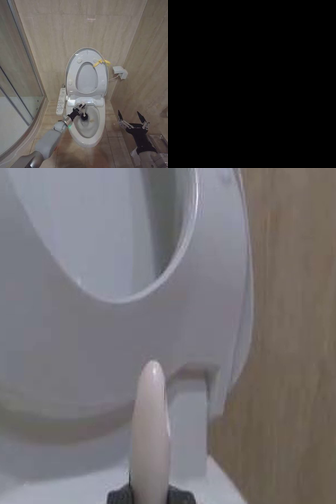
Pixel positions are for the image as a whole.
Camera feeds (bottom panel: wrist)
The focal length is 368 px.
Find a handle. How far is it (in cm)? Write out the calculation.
Position in the image: (149, 433)
Edges: (132, 451), (170, 453)
Apparent span = √((170 − 132)² + (453 − 451)²) = 38 px
True span ≈ 2.0 cm
Distance from the camera = focal length × true span / apparent span = 368 × 2.0 / 38 = 19.4 cm
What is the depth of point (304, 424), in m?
0.64
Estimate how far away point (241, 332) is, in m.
0.39
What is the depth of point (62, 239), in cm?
32.5
